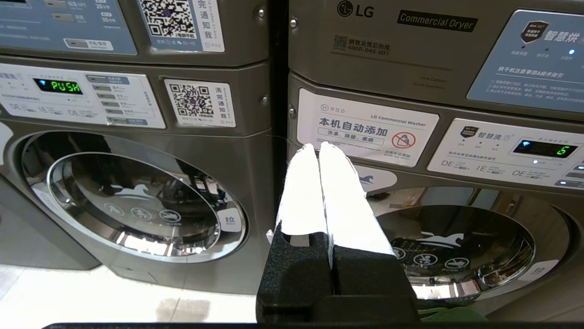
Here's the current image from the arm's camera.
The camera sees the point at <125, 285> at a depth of 1163 mm.
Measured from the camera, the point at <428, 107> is 382 mm away.
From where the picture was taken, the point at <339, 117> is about 423 mm away.
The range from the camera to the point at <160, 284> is 1144 mm.
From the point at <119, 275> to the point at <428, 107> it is 1207 mm.
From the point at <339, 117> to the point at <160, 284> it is 1065 mm.
